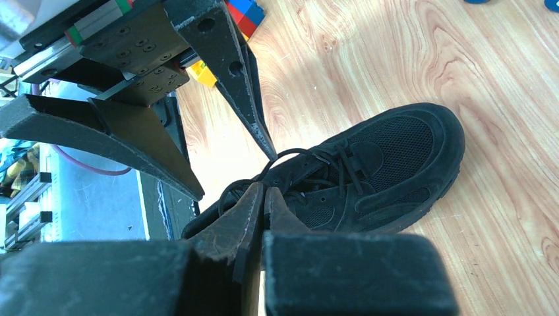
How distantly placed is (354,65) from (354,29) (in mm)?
45

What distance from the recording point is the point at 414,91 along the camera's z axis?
284 millimetres

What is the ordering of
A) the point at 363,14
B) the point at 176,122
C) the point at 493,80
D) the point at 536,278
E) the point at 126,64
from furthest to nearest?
the point at 176,122
the point at 363,14
the point at 493,80
the point at 536,278
the point at 126,64

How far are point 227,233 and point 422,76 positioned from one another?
0.903 feet

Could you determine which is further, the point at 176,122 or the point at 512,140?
the point at 176,122

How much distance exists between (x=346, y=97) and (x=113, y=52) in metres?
0.252

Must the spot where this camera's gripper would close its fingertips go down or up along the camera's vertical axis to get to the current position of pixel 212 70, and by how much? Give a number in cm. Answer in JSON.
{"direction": "up", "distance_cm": 6.1}

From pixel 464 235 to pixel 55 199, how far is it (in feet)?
2.874

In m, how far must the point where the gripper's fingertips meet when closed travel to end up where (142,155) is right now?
0.077

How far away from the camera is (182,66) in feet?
0.610

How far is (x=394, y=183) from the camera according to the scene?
22.4 cm

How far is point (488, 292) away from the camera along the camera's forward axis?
0.231 m

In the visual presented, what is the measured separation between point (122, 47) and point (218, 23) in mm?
45

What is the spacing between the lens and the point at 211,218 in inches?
11.36

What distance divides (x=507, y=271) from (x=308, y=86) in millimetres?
266

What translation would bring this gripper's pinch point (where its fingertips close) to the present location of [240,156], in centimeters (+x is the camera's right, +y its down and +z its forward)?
(-4.4, -1.8, 25.0)

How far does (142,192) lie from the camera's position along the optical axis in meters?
0.514

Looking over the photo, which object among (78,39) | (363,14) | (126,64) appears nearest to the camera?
(78,39)

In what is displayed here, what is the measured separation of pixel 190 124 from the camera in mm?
472

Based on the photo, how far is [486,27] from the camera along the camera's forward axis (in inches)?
10.11

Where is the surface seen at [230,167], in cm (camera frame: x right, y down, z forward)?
(-6.7, 1.6, 40.8)

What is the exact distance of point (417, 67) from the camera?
0.285m

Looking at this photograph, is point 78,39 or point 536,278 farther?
point 536,278

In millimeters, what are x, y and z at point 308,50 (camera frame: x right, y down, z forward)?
(40, -136, 362)

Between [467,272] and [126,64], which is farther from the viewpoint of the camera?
[467,272]

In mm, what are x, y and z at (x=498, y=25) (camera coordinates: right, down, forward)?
(199, -118, 252)

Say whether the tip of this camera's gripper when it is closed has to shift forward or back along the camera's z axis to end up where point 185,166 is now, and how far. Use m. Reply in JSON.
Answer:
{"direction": "forward", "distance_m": 0.059}
